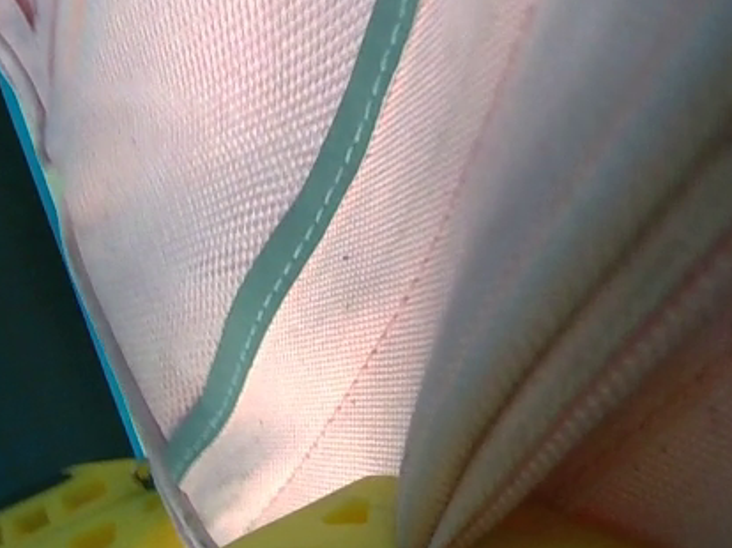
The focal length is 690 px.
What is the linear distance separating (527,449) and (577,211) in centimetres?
2.4

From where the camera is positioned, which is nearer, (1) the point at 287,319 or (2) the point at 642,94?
(2) the point at 642,94

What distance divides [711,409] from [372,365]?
52 millimetres

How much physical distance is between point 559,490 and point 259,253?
0.067 m

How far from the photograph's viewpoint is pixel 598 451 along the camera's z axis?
0.071 metres

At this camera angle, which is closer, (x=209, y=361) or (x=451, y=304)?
(x=451, y=304)

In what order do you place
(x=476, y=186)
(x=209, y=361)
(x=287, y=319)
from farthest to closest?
1. (x=209, y=361)
2. (x=287, y=319)
3. (x=476, y=186)

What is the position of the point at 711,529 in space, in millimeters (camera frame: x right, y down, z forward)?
(35, 26, 68)

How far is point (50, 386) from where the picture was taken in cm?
69.2

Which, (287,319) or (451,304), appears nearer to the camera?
(451,304)

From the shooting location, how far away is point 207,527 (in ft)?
0.521

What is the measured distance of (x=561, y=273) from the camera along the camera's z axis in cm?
6.6

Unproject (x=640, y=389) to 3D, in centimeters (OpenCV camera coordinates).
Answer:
(2.7, 1.1, 6.5)

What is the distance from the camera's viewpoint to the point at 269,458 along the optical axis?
0.135m

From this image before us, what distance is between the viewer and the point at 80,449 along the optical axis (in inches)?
27.72

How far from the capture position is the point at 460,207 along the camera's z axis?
8.5 cm

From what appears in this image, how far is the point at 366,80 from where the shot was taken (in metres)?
0.094

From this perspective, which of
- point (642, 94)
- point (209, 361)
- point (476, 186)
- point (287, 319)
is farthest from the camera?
point (209, 361)

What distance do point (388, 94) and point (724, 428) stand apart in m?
0.057

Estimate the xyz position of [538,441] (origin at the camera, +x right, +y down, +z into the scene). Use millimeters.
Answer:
(17, 17, 69)

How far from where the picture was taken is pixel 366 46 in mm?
93

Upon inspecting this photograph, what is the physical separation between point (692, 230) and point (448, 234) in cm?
3.5

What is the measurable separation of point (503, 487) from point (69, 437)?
0.710 meters
